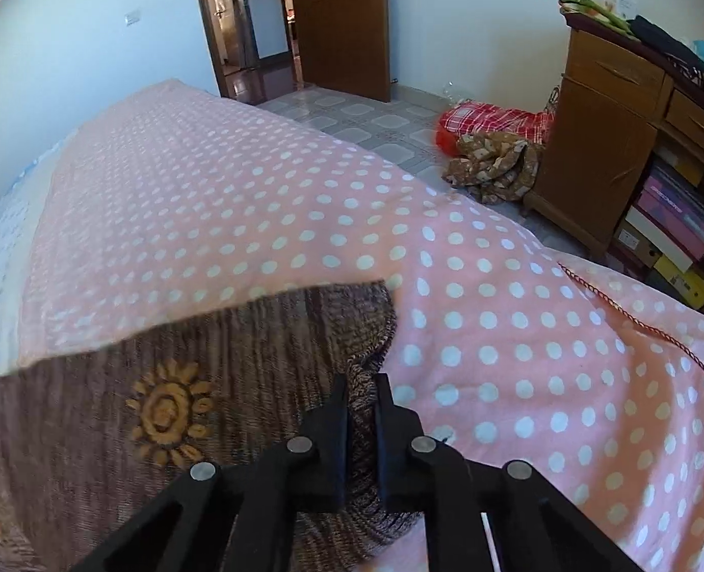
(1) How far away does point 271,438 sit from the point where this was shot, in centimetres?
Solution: 12.3
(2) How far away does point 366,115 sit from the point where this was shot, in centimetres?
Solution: 177.6
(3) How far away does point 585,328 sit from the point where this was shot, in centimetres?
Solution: 14.6
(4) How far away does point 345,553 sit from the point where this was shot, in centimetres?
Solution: 8.7
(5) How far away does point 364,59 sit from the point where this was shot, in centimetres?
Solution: 173.8
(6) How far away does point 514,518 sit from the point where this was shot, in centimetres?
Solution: 4.5
